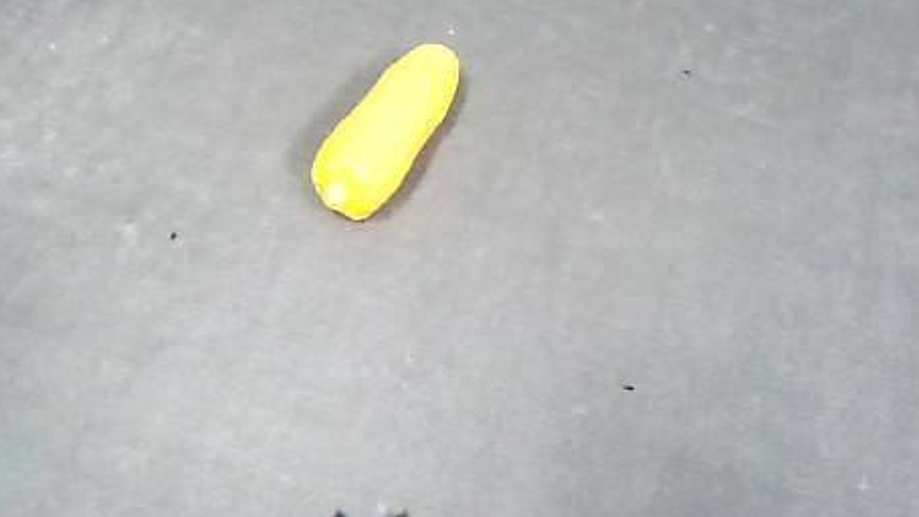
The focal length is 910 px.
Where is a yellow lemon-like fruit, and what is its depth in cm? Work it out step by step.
Position in the image: (364, 160)
Opposite edges: (356, 106), (420, 149)
Span in the image = √((420 − 356)² + (149 − 106)²) = 77 px
Actual span ≈ 4.1 cm
Depth = focal length × actual span ÷ span in the image = 910 × 4.1 ÷ 77 = 48.5 cm
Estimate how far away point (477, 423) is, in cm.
44.5
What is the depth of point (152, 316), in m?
0.45
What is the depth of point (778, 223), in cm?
53.5
